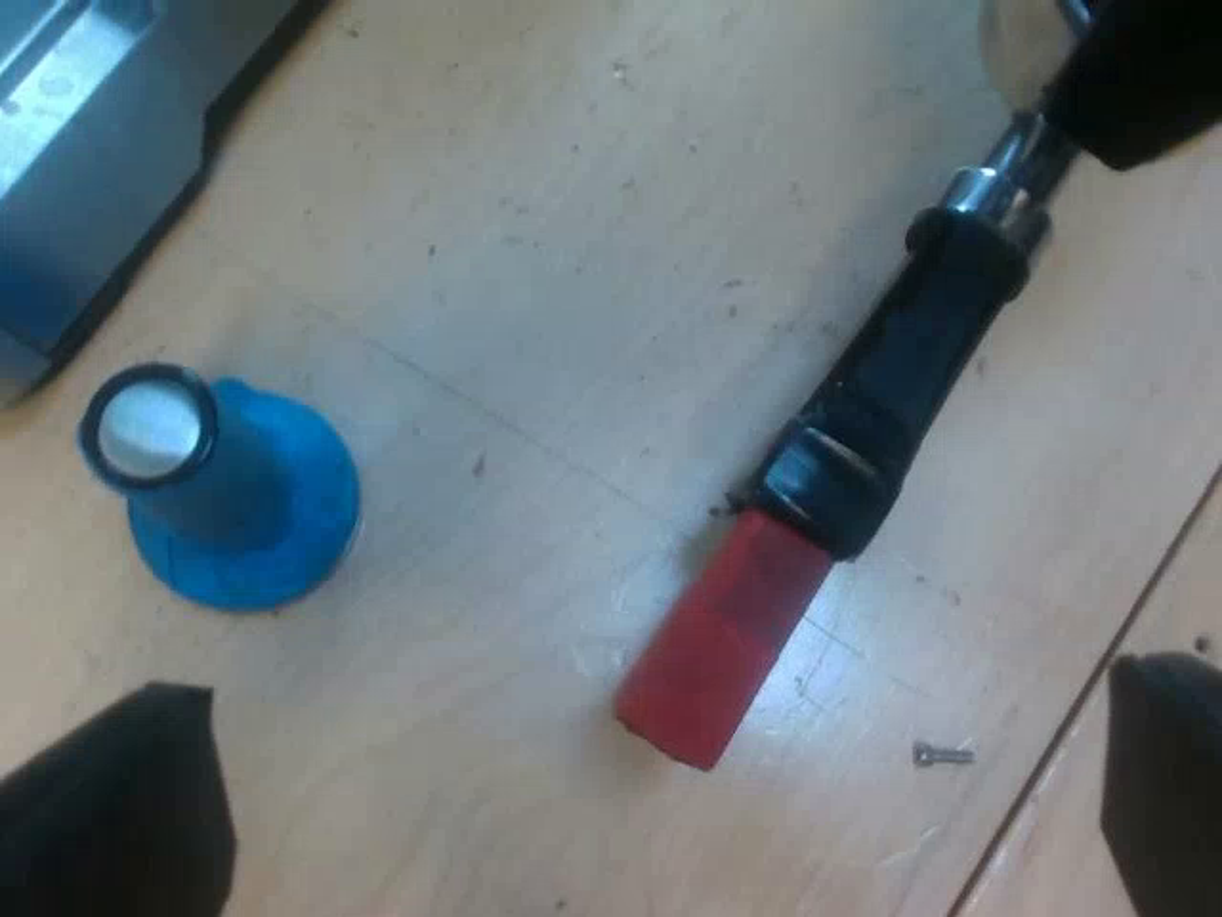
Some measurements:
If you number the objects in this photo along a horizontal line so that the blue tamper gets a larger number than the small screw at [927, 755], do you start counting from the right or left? right
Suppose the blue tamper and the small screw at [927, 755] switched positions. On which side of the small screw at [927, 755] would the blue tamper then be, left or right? right
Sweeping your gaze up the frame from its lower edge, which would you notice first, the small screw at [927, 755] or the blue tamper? the small screw
